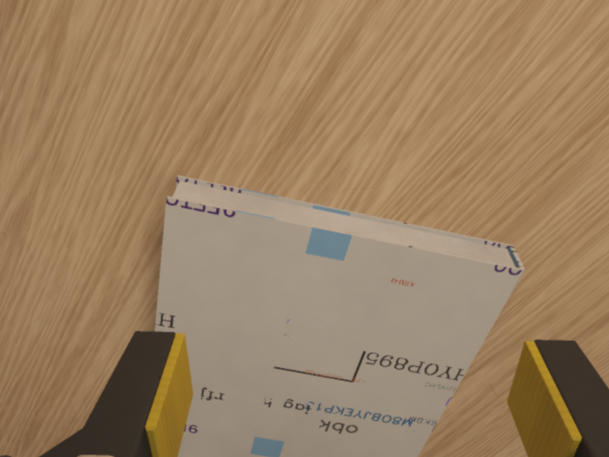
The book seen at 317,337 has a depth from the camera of 0.260 meters.
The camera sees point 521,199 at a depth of 0.236 meters.
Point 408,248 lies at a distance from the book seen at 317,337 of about 0.066 meters.
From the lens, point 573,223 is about 0.242 meters away.
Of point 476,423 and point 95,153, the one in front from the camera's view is point 95,153.
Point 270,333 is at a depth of 0.259 meters.
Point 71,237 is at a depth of 0.256 meters.
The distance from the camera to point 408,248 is 0.229 meters.
